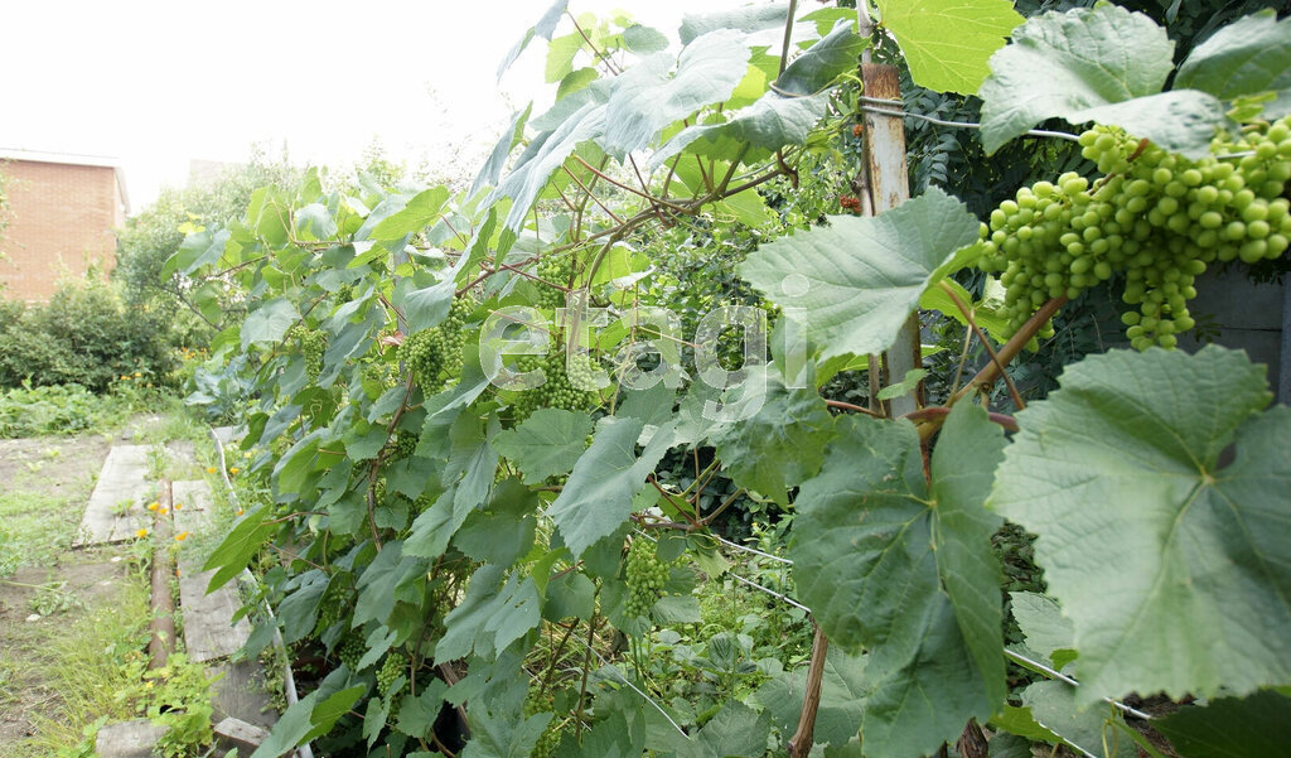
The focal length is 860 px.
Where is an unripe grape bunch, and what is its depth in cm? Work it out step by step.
Position in the image: (438, 347)
Endpoints: (416, 381), (469, 300)
Span in the image = sqrt((469 - 416)^2 + (381 - 300)^2) = 97 px
Physical span: about 14.3 cm
Depth = focal length * physical span / span in the image = 860 * 14.3 / 97 = 126.8 cm
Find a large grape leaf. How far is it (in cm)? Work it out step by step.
Position in the image: (861, 270)
Endpoints: (775, 304), (977, 223)
Span in the image = sqrt((977 - 775)^2 + (304 - 223)^2) = 218 px
Physical span: about 15.7 cm
Depth = focal length * physical span / span in the image = 860 * 15.7 / 218 = 61.9 cm
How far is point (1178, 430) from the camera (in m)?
0.49
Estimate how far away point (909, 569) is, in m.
0.59
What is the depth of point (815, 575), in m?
0.60
